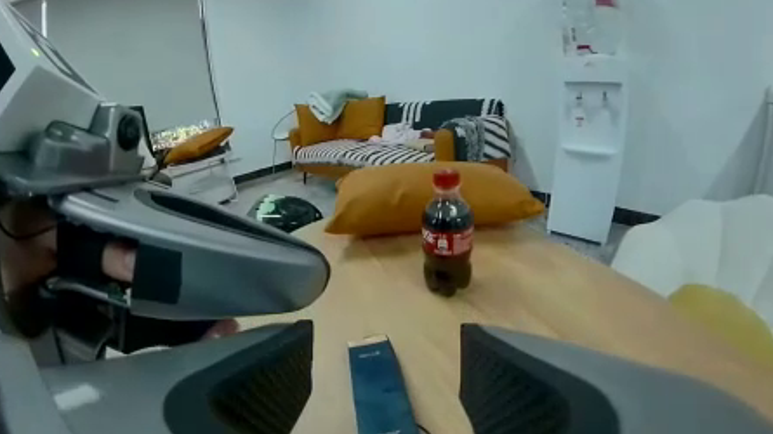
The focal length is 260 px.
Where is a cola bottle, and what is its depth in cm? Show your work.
Pixel: (445, 233)
Edge pixels: (421, 232), (473, 232)
Size in the image = 473 - 421 = 52 px
True size: about 5.8 cm
Distance from the camera = focal length * true size / size in the image = 260 * 5.8 / 52 = 29.0 cm
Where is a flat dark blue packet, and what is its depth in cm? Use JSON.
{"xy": [391, 431], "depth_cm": 14.6}
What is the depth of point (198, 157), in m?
1.790
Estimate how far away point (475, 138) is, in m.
1.133
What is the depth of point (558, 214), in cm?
112.9
